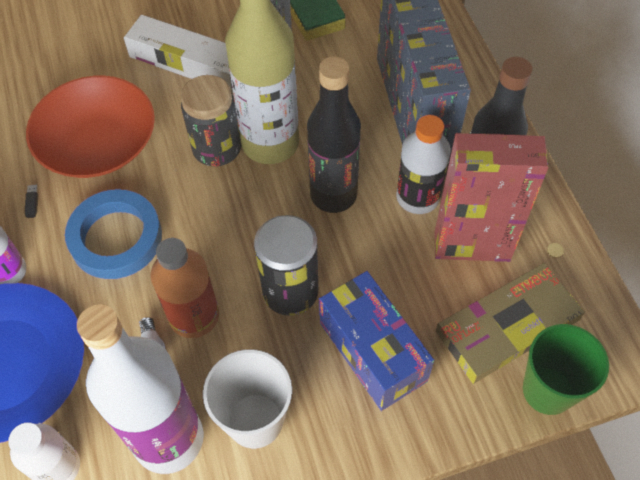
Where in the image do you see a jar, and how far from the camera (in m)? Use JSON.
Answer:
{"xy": [211, 120], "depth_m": 0.957}

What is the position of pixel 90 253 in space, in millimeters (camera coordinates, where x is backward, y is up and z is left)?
(-950, -16, 271)

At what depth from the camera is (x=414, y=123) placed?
37.78 inches

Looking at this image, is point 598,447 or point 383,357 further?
point 598,447

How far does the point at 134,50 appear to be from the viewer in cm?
111.6

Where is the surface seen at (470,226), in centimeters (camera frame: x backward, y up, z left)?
(-89.8, 1.5, -16.8)

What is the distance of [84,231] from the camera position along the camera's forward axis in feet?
3.226

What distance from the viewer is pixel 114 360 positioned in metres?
0.631

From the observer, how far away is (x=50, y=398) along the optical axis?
0.874m

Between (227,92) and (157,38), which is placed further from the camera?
(157,38)

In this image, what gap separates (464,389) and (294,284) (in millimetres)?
221

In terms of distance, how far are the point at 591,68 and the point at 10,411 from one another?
37.71 inches

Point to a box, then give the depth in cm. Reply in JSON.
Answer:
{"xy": [177, 49], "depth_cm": 108.8}

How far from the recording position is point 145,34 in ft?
3.617

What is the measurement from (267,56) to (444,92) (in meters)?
0.200

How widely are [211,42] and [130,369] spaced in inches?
22.68

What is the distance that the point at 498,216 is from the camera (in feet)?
2.878

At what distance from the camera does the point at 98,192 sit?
102.2cm

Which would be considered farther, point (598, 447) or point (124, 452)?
point (598, 447)
